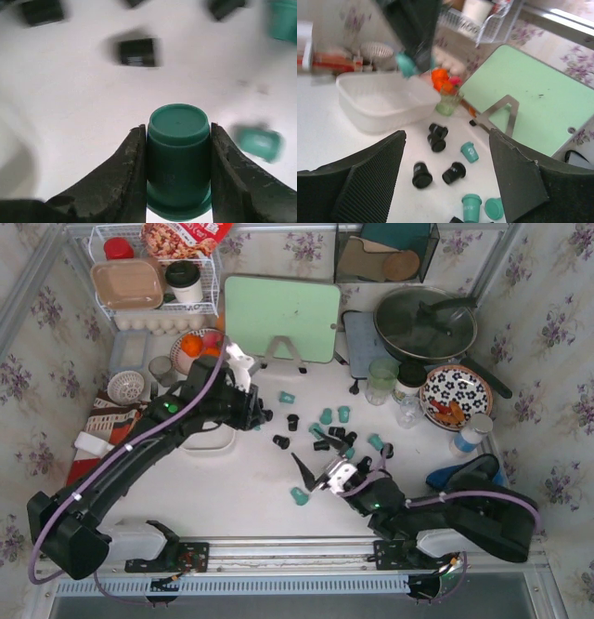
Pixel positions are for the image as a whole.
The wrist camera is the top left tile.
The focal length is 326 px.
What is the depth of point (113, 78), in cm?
34.9
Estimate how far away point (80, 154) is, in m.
0.342
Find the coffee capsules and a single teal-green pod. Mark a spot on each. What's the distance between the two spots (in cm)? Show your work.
Coffee capsules: pixel (228, 1), depth: about 34.7 cm
Single teal-green pod: pixel (178, 168), depth: about 12.9 cm
Gap in the image plane: about 13.8 cm
Depth gap = 34.7 - 12.9 = 21.8 cm
Distance = sqrt(gap in the image plane^2 + depth gap^2) = sqrt(13.8^2 + 21.8^2) = 25.8 cm
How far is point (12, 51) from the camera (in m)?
0.326
